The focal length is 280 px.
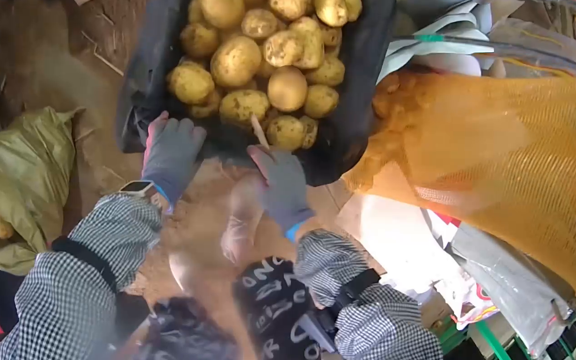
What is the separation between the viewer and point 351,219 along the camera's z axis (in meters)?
0.941

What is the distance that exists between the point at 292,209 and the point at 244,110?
0.611 feet

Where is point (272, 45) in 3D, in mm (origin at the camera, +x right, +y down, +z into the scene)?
(-17, -213, 409)

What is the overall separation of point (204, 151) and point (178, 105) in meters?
0.103

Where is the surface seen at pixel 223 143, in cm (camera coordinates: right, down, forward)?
(-10.8, -6.3, 46.4)

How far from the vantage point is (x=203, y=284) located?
0.778 metres

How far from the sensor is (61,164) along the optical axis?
1.738 feet

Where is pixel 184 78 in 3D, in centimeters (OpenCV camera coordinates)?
(-16.0, -16.6, 40.5)

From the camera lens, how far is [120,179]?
0.658 metres

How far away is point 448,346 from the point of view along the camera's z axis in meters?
1.438

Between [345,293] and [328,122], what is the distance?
1.073 ft

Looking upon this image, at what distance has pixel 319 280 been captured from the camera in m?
0.350

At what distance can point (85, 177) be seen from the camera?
0.634 m

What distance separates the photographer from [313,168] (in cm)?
51.1

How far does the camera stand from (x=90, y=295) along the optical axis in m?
0.162
